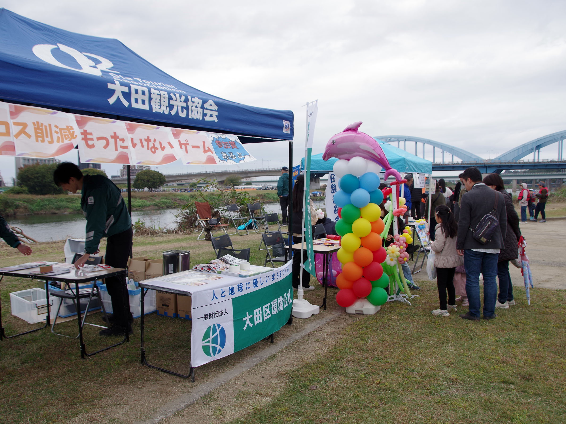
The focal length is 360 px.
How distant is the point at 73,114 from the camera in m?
3.57

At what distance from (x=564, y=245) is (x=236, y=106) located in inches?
349

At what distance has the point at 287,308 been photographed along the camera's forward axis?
364 cm

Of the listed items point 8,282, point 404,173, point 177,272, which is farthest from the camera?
point 404,173

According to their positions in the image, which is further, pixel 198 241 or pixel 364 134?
pixel 198 241

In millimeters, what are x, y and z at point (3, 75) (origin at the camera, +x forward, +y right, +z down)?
(2049, -1654, -806)

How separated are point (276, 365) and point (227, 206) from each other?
8699mm

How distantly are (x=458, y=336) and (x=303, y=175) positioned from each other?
267 cm

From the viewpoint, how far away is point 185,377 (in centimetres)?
267

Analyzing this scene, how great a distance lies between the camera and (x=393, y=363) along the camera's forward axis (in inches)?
117

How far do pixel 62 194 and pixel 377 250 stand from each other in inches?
743

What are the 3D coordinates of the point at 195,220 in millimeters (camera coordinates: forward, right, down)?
(12728, -3134, 301)

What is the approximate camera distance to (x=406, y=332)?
3.62 m

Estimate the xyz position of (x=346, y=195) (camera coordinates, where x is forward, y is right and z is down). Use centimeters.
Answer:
(407, 72, -19)

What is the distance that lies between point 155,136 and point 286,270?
2.58 m

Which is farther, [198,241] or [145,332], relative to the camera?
[198,241]

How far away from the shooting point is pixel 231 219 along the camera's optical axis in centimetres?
1256

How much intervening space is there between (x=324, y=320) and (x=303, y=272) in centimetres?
98

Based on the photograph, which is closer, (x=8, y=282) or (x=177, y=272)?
(x=177, y=272)

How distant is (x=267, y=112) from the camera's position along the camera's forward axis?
3.81 metres

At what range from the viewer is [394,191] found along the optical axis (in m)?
5.05

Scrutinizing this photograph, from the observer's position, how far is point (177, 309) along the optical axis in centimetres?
398

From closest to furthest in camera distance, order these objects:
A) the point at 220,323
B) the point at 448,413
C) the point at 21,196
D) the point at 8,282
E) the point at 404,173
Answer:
the point at 448,413, the point at 220,323, the point at 8,282, the point at 404,173, the point at 21,196
